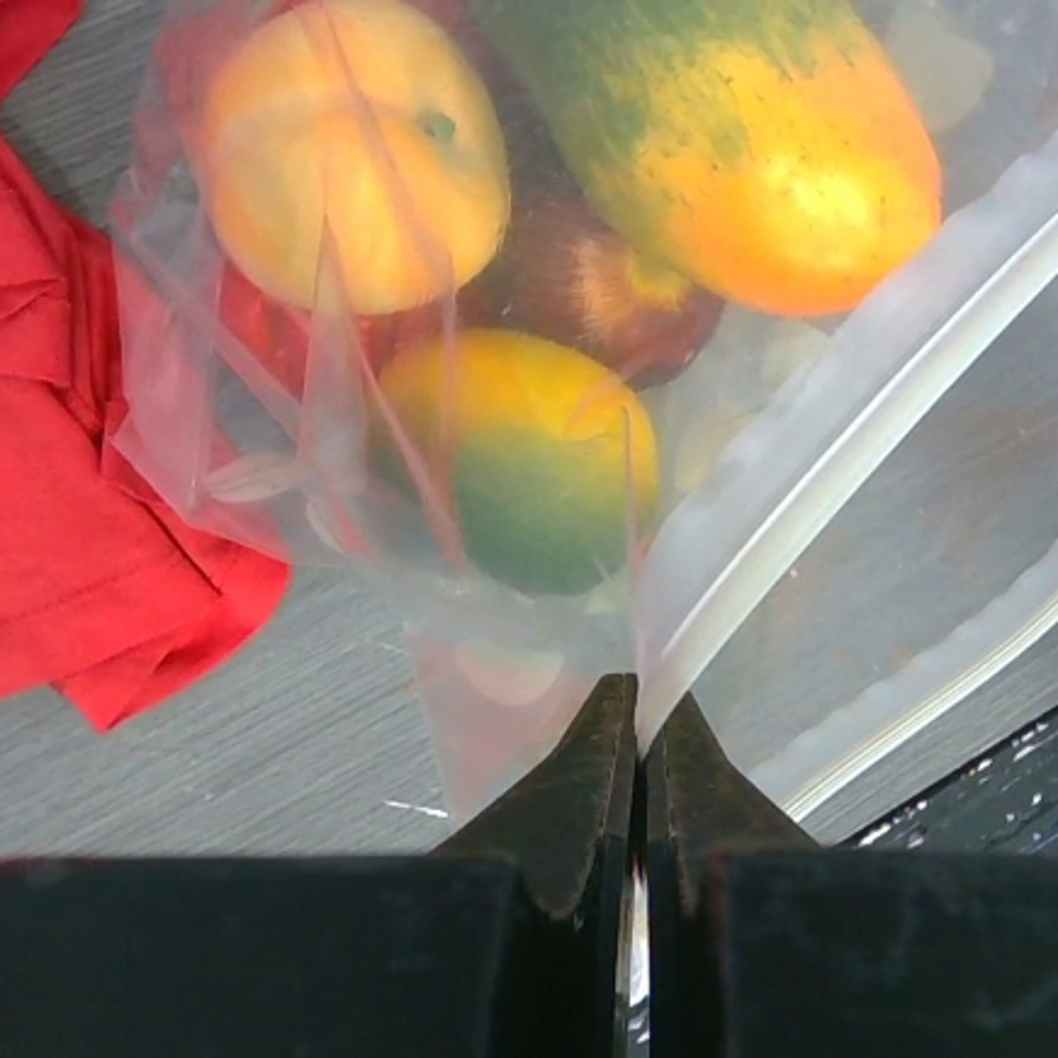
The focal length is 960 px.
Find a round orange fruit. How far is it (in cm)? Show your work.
Pixel: (353, 164)
Endpoints: (200, 156), (504, 156)
Size in the image = 504 - 200 = 304 px
Physical size ≈ 6.3 cm
Depth = focal length × physical size / size in the image = 960 × 6.3 / 304 = 19.9 cm
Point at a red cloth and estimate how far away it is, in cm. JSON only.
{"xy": [25, 572], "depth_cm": 26.7}
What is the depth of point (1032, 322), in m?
0.38
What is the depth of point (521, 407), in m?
0.22
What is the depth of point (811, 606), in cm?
38.3
